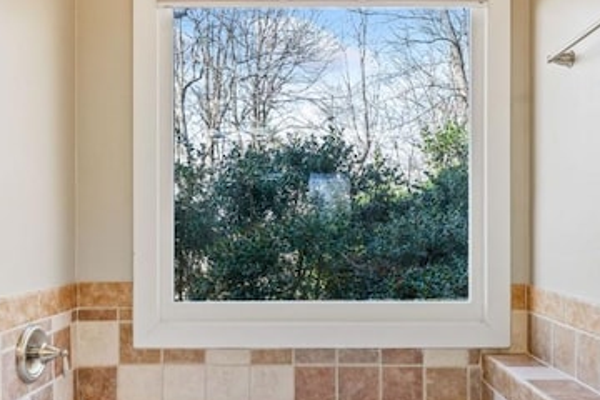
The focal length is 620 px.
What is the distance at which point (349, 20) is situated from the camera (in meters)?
2.34

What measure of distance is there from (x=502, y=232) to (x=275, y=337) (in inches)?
35.5

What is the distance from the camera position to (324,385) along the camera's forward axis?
2210 millimetres

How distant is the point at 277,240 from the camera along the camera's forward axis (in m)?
2.31

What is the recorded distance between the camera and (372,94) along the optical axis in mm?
2347

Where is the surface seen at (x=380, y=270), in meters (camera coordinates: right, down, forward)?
(0.30, 0.27, 2.31)

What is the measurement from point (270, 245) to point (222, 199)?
25 cm

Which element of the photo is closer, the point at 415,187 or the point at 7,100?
the point at 7,100

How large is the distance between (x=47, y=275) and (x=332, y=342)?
997 mm

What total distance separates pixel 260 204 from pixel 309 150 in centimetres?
27

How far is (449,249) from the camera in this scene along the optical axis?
7.58ft

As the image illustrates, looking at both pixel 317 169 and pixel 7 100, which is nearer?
pixel 7 100

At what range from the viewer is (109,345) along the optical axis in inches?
87.3

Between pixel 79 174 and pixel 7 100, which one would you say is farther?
pixel 79 174

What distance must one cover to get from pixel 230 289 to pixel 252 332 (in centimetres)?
19

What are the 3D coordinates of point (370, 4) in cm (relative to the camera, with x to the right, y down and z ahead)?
(25, -70, 227)

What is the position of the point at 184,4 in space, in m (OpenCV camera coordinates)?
(-0.41, -0.70, 2.26)

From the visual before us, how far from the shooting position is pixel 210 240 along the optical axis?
2.31m

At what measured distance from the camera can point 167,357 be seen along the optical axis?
2220 mm

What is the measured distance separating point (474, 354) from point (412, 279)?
0.35 metres

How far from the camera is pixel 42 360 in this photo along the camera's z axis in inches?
73.7
